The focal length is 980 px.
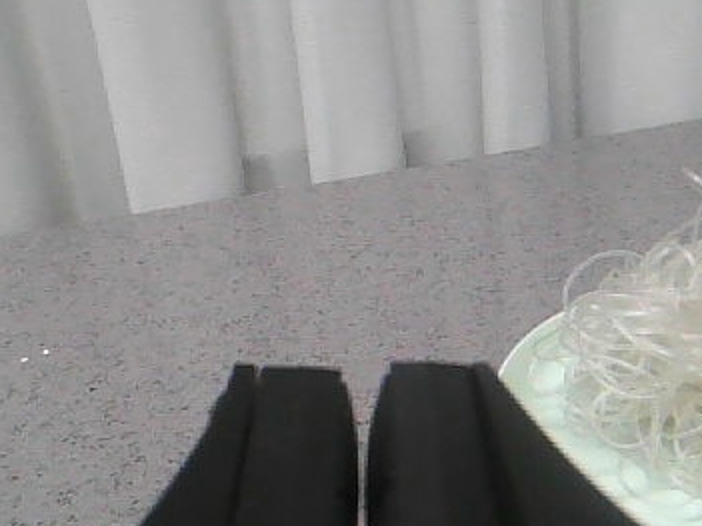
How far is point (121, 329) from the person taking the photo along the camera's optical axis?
56.3cm

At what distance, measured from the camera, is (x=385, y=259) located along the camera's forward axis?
59.8cm

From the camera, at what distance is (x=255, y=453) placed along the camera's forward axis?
0.096 metres

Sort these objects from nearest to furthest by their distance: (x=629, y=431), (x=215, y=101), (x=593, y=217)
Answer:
1. (x=629, y=431)
2. (x=593, y=217)
3. (x=215, y=101)

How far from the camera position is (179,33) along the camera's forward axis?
67.5 centimetres

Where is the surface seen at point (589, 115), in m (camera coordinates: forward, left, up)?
(0.751, -0.184, 0.114)

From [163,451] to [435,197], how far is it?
0.960 feet

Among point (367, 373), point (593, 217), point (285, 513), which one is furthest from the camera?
point (593, 217)

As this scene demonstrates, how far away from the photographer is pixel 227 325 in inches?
21.71

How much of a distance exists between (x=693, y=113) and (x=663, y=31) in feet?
0.229

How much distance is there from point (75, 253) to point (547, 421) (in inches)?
14.63

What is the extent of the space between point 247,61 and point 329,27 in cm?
7.5

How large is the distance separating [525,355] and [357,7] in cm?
32.4

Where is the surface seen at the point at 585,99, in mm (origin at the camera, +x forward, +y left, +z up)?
(749, -181, 127)

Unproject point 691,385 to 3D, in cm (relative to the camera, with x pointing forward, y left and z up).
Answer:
(37.7, -13.0, -4.6)

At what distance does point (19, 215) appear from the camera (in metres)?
0.722

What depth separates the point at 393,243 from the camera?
0.617m

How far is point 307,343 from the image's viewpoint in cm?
52.1

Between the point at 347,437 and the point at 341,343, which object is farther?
the point at 341,343

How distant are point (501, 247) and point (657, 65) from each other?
22.7 centimetres

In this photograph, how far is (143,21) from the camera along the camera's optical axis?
26.15 inches

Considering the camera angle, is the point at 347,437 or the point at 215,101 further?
the point at 215,101

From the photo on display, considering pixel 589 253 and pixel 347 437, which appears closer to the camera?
pixel 347 437
